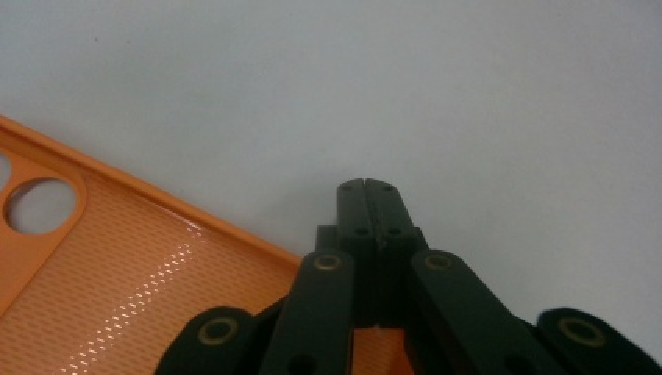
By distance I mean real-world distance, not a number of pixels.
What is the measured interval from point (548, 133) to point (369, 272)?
119 millimetres

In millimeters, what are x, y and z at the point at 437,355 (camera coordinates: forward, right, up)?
(60, 19, -30)

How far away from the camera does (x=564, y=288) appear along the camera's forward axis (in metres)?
0.120

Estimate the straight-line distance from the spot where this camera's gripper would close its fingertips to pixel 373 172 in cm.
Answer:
1.7

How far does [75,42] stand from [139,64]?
0.91 inches

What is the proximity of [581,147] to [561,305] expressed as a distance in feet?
0.232

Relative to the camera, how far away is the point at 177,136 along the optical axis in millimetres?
114

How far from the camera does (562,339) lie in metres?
0.051

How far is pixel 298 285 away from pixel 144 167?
0.250 feet

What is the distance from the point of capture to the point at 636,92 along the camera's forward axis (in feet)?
0.541

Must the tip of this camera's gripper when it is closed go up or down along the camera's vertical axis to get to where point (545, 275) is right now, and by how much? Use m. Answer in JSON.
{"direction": "down", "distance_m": 0.024}

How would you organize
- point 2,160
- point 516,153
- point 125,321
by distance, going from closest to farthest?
point 125,321 → point 2,160 → point 516,153

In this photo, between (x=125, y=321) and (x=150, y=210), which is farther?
(x=150, y=210)

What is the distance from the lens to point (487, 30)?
0.162 meters

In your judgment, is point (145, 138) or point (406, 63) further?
point (406, 63)

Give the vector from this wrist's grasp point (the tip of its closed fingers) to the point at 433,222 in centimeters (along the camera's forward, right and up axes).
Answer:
(0.6, 2.6, -0.5)

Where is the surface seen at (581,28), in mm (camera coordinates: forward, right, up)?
(175, 130, 83)

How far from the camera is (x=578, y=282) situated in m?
0.122

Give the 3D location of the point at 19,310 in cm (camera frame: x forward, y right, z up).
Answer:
(8.5, -7.9, -3.1)

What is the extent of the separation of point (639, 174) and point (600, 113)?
31mm

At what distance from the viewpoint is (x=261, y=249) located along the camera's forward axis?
3.84 inches

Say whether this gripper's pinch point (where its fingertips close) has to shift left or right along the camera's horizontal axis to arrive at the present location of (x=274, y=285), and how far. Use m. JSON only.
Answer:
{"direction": "left", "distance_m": 0.025}

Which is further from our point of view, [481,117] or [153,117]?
[481,117]

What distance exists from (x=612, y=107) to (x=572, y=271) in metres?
0.089

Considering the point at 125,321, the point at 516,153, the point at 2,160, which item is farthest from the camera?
the point at 516,153

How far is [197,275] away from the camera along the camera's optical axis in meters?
0.099

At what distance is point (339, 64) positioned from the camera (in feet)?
0.451
